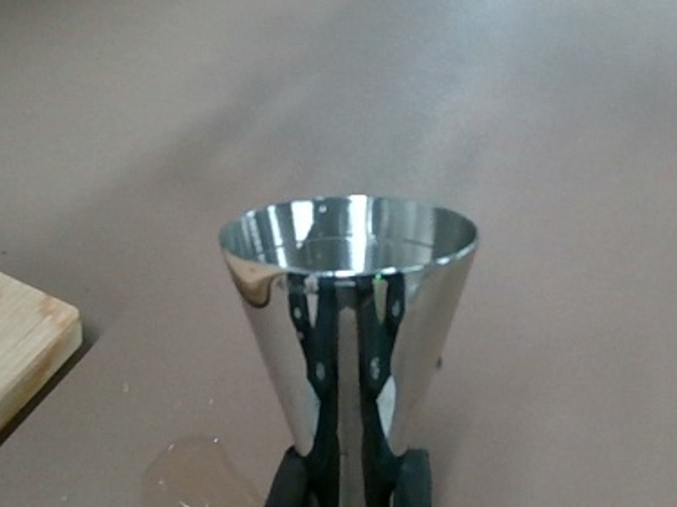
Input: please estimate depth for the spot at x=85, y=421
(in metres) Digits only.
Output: 0.247
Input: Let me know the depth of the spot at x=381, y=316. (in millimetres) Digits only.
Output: 108
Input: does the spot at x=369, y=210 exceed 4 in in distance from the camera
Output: Yes.
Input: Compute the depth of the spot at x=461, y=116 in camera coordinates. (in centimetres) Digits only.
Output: 44.6
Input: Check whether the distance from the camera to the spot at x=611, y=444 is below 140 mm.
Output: No.
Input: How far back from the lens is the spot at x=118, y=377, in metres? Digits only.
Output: 0.262
